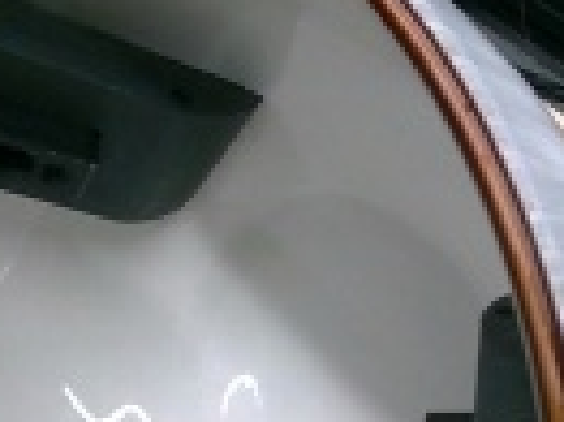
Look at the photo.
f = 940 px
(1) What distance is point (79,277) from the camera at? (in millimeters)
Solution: 181
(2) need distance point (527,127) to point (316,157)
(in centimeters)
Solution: 5.7
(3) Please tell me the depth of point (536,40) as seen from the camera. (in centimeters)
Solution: 178.5
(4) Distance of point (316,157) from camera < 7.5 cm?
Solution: no
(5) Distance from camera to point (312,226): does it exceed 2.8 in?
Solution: yes
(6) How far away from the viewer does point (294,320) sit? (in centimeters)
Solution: 15.8
